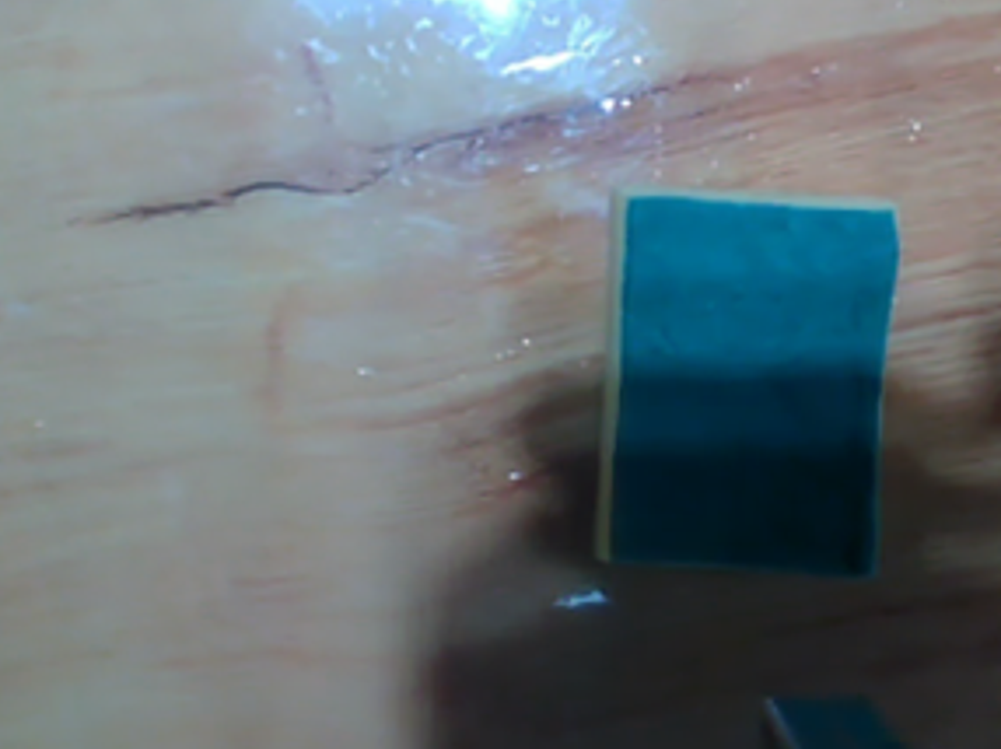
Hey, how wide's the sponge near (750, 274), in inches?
I'd say 2.8 inches.
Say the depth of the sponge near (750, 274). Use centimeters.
About 41.4 centimeters from the camera.
